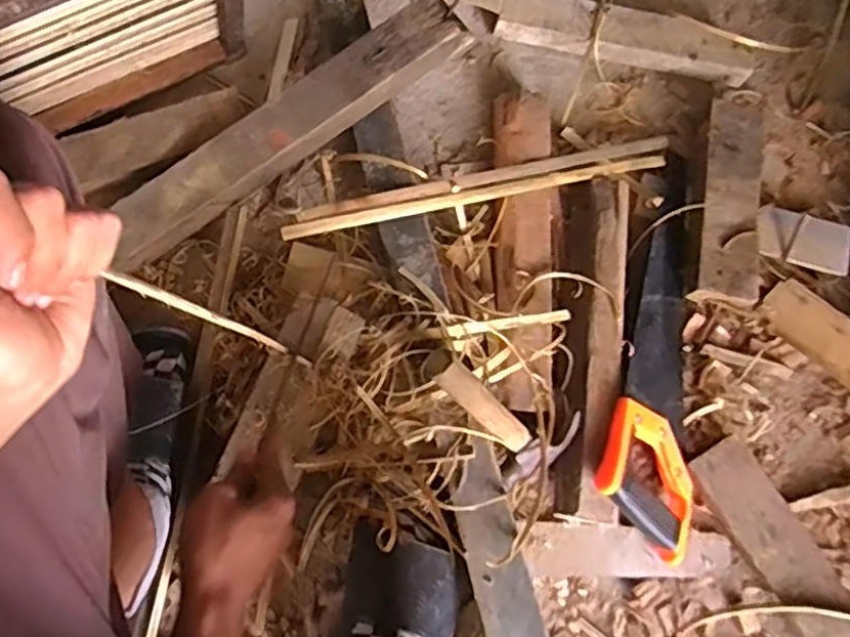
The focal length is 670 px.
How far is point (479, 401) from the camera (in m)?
0.625
